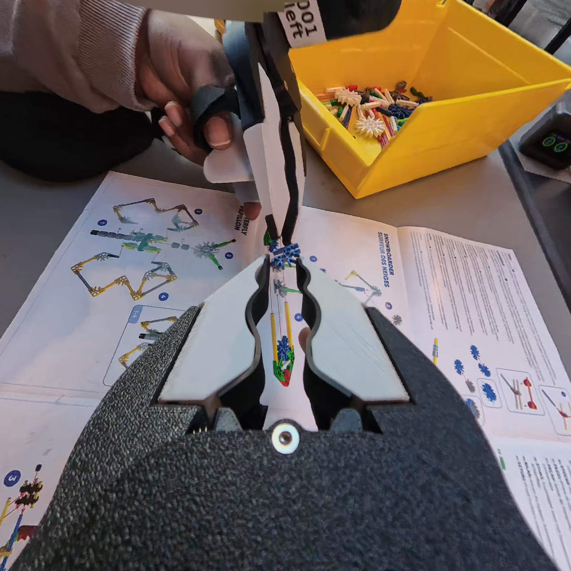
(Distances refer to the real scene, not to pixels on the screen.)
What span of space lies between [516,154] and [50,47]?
1.859 ft

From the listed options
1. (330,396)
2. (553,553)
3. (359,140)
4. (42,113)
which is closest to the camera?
(330,396)

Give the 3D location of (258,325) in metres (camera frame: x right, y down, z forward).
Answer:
(-0.020, 0.031, 0.182)

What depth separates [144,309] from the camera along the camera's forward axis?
0.572 feet

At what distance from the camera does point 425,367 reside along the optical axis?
7.2cm

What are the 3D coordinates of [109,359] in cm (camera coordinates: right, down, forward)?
(-11.5, 4.8, 15.7)

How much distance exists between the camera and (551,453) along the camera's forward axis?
17.7 centimetres

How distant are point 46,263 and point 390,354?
23.6cm

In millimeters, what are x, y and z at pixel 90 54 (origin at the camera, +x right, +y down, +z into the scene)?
(-142, -168, 174)

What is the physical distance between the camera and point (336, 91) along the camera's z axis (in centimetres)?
33.8

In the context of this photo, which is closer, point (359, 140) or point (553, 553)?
point (553, 553)

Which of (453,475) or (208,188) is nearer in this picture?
(453,475)

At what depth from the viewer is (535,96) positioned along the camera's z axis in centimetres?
24.3

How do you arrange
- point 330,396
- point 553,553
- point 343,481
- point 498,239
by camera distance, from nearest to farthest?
point 343,481 → point 330,396 → point 553,553 → point 498,239

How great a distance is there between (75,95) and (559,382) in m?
0.47

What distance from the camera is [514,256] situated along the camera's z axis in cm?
26.8

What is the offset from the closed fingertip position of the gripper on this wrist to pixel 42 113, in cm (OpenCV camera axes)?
(-22.0, -14.1, 6.4)

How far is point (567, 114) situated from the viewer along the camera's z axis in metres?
0.33

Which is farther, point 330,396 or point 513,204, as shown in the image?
point 513,204

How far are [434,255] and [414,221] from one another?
0.149ft

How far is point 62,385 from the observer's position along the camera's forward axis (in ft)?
0.48

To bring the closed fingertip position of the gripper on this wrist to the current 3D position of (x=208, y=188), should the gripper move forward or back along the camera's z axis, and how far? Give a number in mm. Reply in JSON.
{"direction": "forward", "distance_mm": 84}

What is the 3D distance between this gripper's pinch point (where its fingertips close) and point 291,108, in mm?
128

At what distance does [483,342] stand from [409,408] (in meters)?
0.21

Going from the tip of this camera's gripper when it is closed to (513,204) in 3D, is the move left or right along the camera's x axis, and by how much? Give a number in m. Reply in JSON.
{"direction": "right", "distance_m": 0.297}

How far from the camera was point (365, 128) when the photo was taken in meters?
0.31

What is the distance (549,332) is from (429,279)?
122 millimetres
